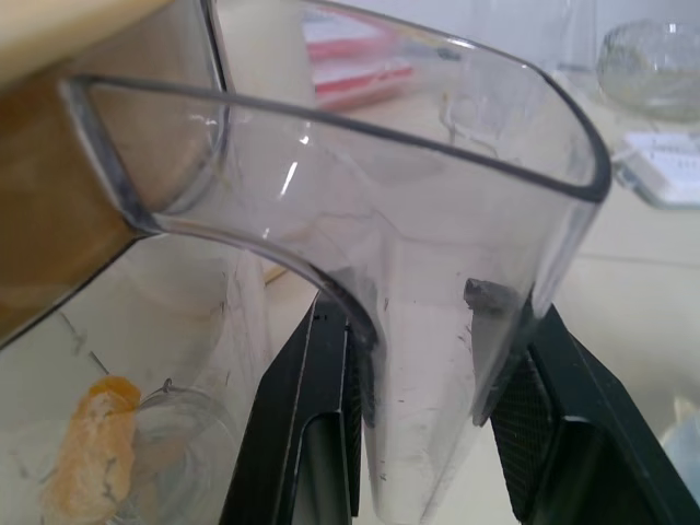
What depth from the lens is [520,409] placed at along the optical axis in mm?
68

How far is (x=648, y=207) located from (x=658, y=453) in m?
0.379

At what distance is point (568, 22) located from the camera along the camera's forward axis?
45.2 centimetres

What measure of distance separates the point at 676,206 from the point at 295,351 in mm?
420

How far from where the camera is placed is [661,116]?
1.549ft

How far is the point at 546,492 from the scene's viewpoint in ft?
0.210

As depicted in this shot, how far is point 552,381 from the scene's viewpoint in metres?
0.063

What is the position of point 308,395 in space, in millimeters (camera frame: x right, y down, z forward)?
(-6, 19, 62)

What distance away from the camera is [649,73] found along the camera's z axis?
19.18 inches

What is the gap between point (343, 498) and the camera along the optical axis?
6.8 cm

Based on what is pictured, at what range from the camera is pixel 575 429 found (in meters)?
0.059

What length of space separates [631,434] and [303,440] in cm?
4.4

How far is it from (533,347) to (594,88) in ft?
1.786

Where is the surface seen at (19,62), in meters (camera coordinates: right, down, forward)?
(-0.086, -0.052, 0.112)

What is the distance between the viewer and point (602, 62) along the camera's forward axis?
489 mm

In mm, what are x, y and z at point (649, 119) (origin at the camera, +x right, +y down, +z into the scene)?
(334, -158, 476)

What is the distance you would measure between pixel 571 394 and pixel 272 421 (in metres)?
0.042

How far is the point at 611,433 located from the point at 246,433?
0.049 metres
